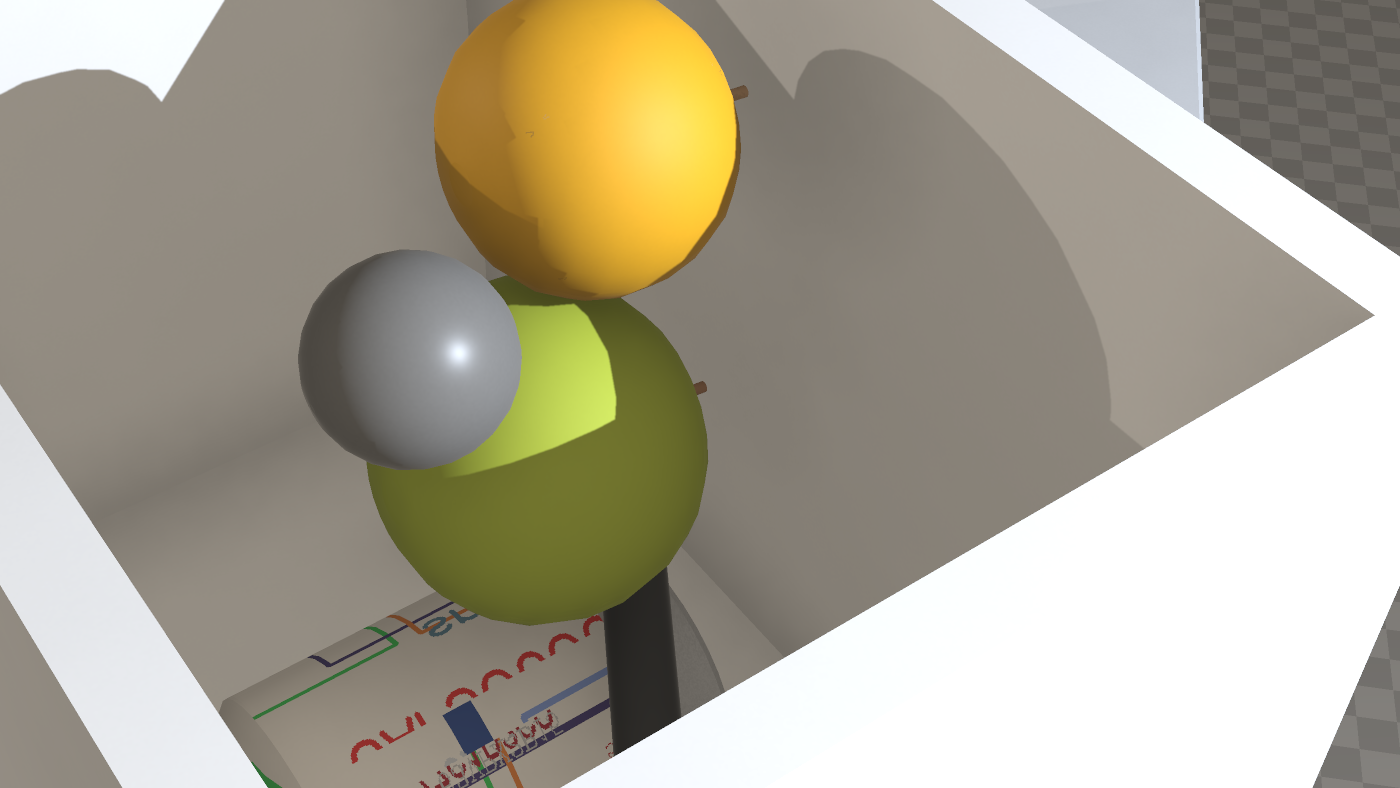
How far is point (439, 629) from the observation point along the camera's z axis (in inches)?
16.74

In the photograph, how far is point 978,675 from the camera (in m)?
0.246

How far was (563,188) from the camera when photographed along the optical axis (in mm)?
348

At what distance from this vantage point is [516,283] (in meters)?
0.388

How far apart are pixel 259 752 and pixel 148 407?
0.508ft

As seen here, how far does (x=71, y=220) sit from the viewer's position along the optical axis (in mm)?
476

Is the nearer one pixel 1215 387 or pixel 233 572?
pixel 1215 387

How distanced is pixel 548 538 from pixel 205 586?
7.49 inches

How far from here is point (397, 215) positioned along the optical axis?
0.541m

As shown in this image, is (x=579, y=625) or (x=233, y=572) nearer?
(x=579, y=625)

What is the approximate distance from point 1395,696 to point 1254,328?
1215 millimetres

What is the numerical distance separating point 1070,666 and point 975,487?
0.459 feet

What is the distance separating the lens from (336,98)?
1.651 ft

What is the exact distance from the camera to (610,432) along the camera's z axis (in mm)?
369

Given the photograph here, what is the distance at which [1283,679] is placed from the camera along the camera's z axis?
0.322 m

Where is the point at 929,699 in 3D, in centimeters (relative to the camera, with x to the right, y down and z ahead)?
(2.9, 3.8, 24.2)

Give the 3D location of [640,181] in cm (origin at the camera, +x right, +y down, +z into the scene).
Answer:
(-1.1, -3.8, 34.9)

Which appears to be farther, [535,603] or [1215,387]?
[535,603]

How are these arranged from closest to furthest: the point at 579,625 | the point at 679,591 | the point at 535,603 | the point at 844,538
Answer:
the point at 535,603 < the point at 579,625 < the point at 844,538 < the point at 679,591

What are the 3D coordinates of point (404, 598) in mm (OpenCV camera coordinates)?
(-80, 55, 525)

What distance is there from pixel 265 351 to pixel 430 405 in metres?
0.221

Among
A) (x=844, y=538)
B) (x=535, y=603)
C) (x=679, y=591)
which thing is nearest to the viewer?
(x=535, y=603)

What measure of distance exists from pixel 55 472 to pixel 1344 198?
1.737 m
